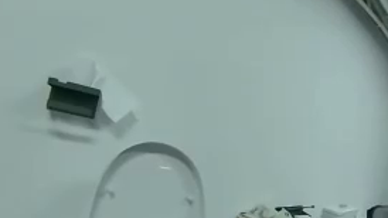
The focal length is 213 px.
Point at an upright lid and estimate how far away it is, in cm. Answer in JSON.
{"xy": [146, 191], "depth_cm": 65.1}
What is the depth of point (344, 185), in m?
1.588
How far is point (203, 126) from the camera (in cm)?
95.1
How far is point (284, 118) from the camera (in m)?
1.196
